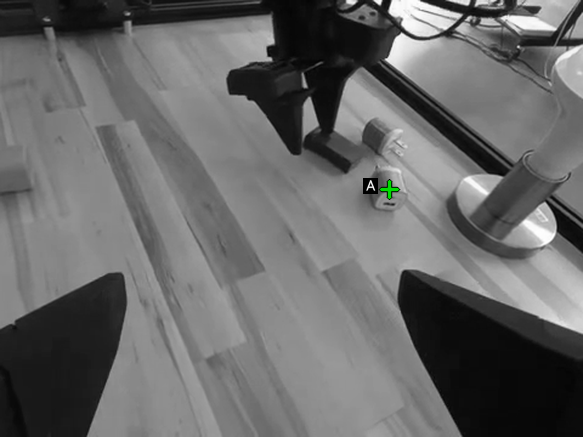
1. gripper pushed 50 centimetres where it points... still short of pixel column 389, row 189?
no
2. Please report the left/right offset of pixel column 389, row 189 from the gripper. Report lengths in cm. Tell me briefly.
From here, 14.0 centimetres to the right.
